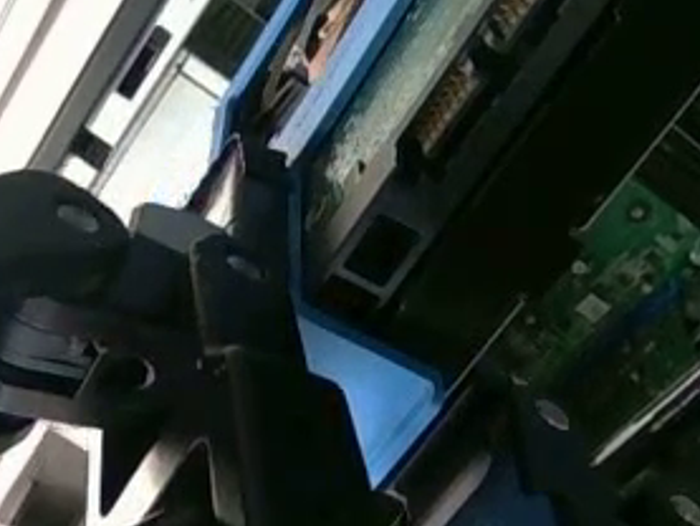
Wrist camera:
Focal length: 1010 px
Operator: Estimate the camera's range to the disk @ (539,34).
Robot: Roughly 4.7 inches.
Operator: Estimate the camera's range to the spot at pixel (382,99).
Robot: Roughly 5.6 inches.
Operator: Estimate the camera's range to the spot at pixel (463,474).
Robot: Roughly 5.0 inches.
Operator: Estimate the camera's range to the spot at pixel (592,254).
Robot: Roughly 19.6 inches.
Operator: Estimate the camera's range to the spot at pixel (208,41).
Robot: Roughly 12.9 inches.
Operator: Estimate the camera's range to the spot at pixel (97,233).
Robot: Roughly 4.2 inches.
